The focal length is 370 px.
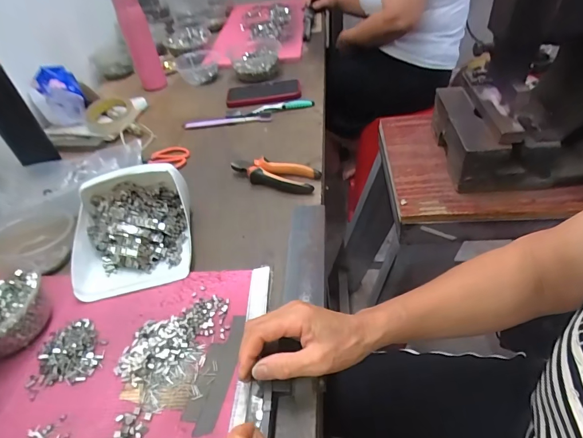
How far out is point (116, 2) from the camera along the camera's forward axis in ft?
2.650

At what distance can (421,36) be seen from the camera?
106.7 centimetres

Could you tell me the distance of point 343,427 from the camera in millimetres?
523

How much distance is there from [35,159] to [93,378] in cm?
48.6

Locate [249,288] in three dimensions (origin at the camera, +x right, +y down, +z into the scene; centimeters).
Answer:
(-5.0, 8.4, 44.8)

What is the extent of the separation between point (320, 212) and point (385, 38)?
78.0 centimetres

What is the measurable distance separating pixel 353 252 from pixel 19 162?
810 millimetres

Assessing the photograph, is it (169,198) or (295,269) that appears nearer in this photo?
(295,269)

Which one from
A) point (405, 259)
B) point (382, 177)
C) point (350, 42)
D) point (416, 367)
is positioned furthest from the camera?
point (350, 42)

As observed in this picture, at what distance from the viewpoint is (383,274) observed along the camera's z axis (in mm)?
689

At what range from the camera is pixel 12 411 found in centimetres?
37.4

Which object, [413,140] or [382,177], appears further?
[382,177]

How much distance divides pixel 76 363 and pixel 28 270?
0.139m

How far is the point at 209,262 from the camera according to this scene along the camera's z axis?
50.3cm

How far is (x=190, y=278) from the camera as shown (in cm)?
46.8

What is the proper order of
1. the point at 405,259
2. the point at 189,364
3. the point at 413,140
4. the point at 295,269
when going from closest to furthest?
the point at 189,364
the point at 295,269
the point at 405,259
the point at 413,140

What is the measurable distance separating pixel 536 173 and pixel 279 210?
39.0cm

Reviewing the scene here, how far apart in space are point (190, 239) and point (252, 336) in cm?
22.2

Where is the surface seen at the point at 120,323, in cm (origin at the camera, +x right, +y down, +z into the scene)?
(-20.1, 12.2, 43.6)

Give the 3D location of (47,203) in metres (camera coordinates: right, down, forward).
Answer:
(-0.359, -0.023, 0.545)

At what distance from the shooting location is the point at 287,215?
54.3 cm

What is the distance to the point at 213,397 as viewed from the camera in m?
0.362
